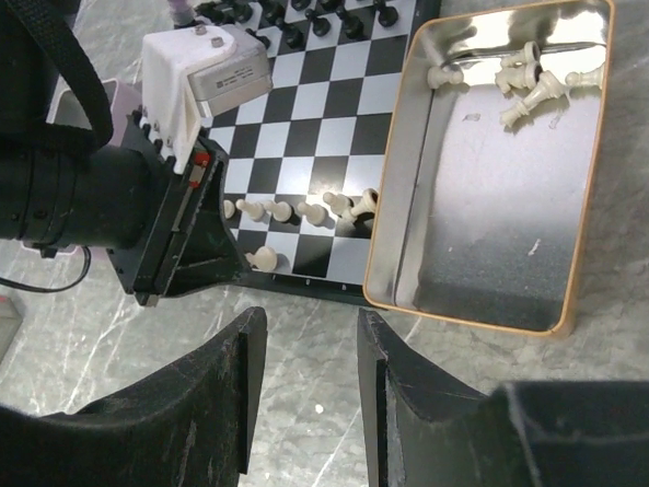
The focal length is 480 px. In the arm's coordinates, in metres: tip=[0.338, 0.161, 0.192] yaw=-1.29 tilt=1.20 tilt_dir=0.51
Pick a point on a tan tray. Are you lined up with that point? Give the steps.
Tan tray: pixel (486, 183)
Where the gripper would land if lowered vertically: (468, 356)
Gap right in the image ≈ 0.021 m
Gap up in the image ≈ 0.113 m
Image right, in the arm's axes = (cos(yaw), sin(yaw)) = (cos(-1.29), sin(-1.29)) = (0.277, -0.961)
Image up, in the arm's axes = (-sin(yaw), cos(yaw)) = (0.961, 0.277)
Move = gap right · image right + gap up · image up = 0.021 · (0.277, -0.961) + 0.113 · (0.961, 0.277) = (0.114, 0.011) m
Goal = tip + move = (0.338, 0.161) + (0.114, 0.011) = (0.452, 0.172) m
Distance to move = √(0.114² + 0.011²) = 0.115 m
Lined up (within 0.02 m)? 0.115 ≥ 0.02, so no
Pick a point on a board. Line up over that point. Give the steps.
Board: pixel (302, 137)
Where the gripper would land if lowered vertically: (468, 356)
Gap right in the image ≈ -0.117 m
Gap up in the image ≈ 0.177 m
Image right, in the arm's axes = (cos(yaw), sin(yaw)) = (cos(-1.29), sin(-1.29)) = (0.277, -0.961)
Image up, in the arm's axes = (-sin(yaw), cos(yaw)) = (0.961, 0.277)
Move = gap right · image right + gap up · image up = -0.117 · (0.277, -0.961) + 0.177 · (0.961, 0.277) = (0.138, 0.161) m
Goal = tip + move = (0.338, 0.161) + (0.138, 0.161) = (0.476, 0.322) m
Distance to move = √(0.138² + 0.161²) = 0.212 m
Lined up before moving (within 0.02 m)? 0.212 ≥ 0.02, so no
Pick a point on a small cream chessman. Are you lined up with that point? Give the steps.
Small cream chessman: pixel (551, 90)
Where the gripper would land if lowered vertically: (468, 356)
Gap right in the image ≈ 0.067 m
Gap up in the image ≈ 0.158 m
Image right, in the arm's axes = (cos(yaw), sin(yaw)) = (cos(-1.29), sin(-1.29)) = (0.277, -0.961)
Image up, in the arm's axes = (-sin(yaw), cos(yaw)) = (0.961, 0.277)
Move = gap right · image right + gap up · image up = 0.067 · (0.277, -0.961) + 0.158 · (0.961, 0.277) = (0.170, -0.021) m
Goal = tip + move = (0.338, 0.161) + (0.170, -0.021) = (0.508, 0.140) m
Distance to move = √(0.170² + (-0.021)²) = 0.171 m
Lined up (within 0.02 m)? 0.171 ≥ 0.02, so no
